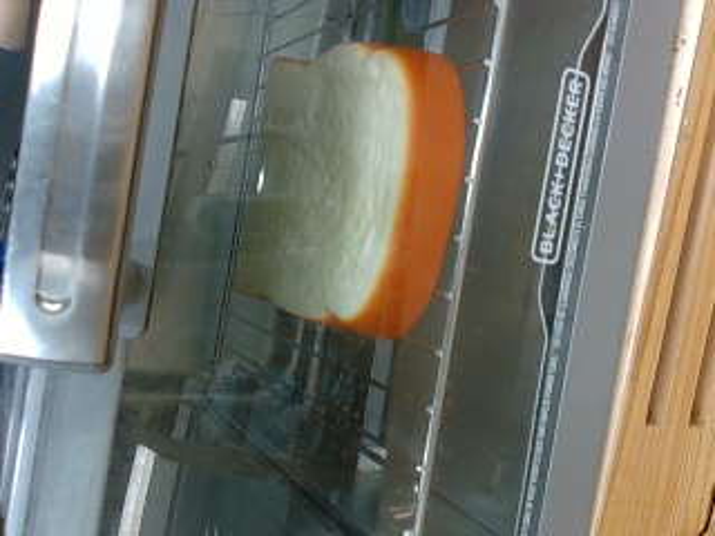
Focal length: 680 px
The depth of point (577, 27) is 229mm.
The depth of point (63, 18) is 128mm.
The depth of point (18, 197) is 124mm.
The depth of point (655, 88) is 231mm.
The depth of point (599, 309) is 233mm.
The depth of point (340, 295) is 227mm.
